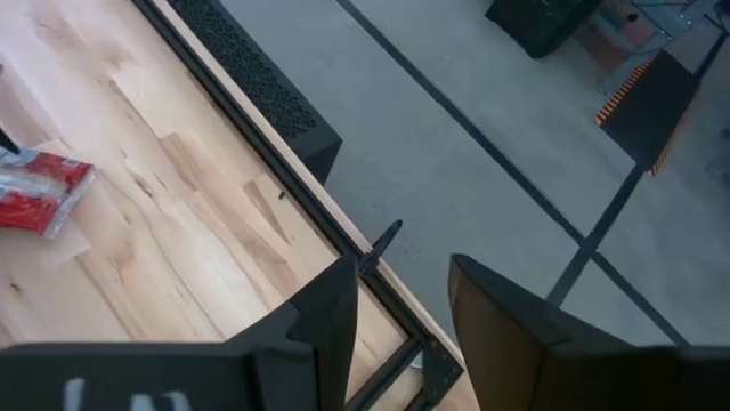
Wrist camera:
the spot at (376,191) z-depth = 1606 millimeters
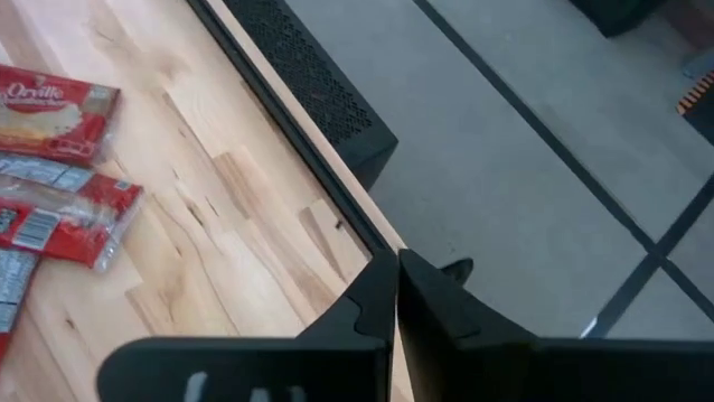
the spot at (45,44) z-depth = 478 millimeters
